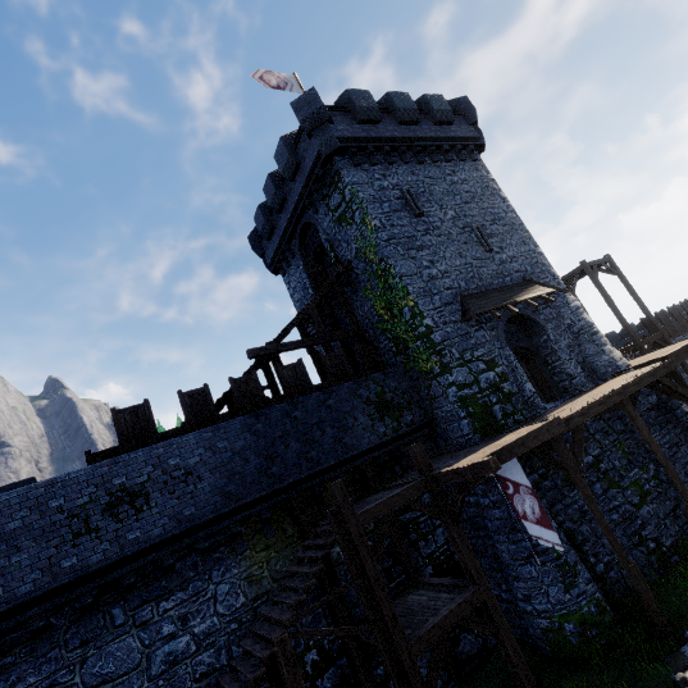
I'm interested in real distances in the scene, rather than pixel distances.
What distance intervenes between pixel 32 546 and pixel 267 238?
19.5 metres

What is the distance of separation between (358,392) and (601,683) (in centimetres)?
1034

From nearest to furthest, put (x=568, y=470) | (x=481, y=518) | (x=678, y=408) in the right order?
(x=568, y=470)
(x=481, y=518)
(x=678, y=408)

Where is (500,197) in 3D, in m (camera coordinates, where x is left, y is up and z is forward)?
(-8.39, 7.94, 22.47)

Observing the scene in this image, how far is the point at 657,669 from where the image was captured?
10806 millimetres

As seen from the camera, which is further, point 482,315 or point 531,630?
point 482,315

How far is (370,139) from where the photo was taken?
19.4 metres

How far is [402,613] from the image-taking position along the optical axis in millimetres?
12200

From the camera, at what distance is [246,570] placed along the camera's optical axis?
1226 cm

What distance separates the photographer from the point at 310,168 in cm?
1955

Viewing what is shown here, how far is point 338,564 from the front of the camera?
13.7 meters

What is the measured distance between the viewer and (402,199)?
1924 centimetres

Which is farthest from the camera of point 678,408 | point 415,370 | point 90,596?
point 678,408

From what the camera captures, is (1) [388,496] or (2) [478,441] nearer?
(1) [388,496]

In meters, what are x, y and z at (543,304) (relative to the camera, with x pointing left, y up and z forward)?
(-9.47, 1.94, 20.11)

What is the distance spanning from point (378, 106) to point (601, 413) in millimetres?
16599

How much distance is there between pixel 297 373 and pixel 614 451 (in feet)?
42.2

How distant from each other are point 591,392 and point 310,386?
1124 cm

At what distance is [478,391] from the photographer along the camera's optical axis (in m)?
16.3

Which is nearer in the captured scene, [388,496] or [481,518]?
[388,496]

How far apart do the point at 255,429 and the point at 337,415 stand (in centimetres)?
322

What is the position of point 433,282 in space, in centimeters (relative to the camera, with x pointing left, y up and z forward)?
(-380, 268, 1776)

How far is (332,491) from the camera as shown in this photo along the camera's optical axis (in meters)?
10.9
